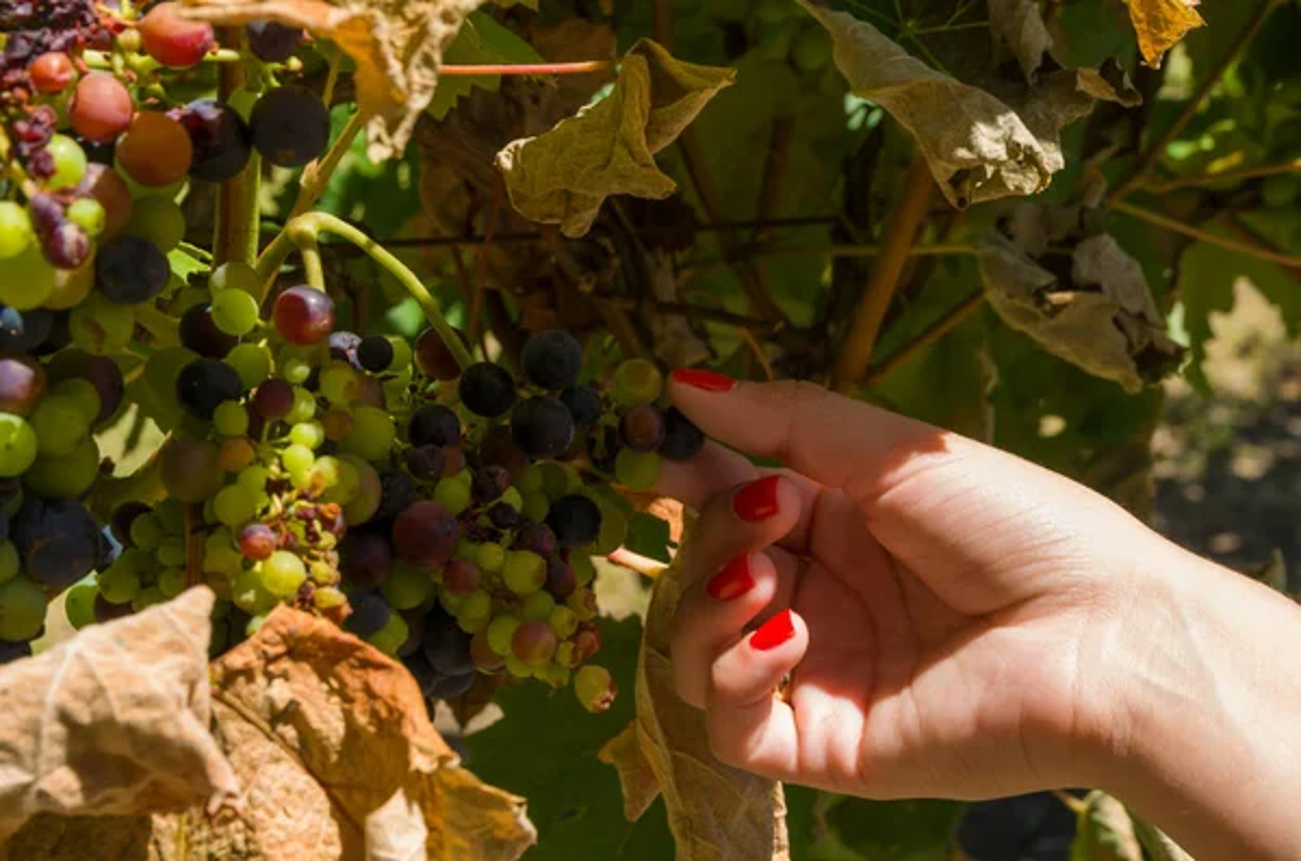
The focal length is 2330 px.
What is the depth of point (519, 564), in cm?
46.0
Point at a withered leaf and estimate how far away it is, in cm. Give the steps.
Pixel: (610, 142)
Endpoints: (519, 211), (731, 70)
Span in the image = √((731 − 519)² + (211 − 70)²) = 255 px
Actual span ≈ 5.2 cm
Depth = focal length × actual span / span in the image = 2330 × 5.2 / 255 = 47.5 cm
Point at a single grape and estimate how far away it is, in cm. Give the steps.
Pixel: (289, 126)
Endpoints: (289, 85), (291, 165)
Span in the image = √((291 − 289)² + (165 − 85)²) = 80 px
Actual span ≈ 1.4 cm
Depth = focal length × actual span / span in the image = 2330 × 1.4 / 80 = 40.8 cm
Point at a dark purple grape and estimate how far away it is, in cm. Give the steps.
Pixel: (57, 541)
Endpoints: (24, 502), (85, 573)
Span in the image = √((85 − 24)² + (573 − 502)²) = 94 px
Actual span ≈ 1.6 cm
Depth = focal length × actual span / span in the image = 2330 × 1.6 / 94 = 39.7 cm
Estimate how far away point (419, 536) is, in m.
0.447
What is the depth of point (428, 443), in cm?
46.0
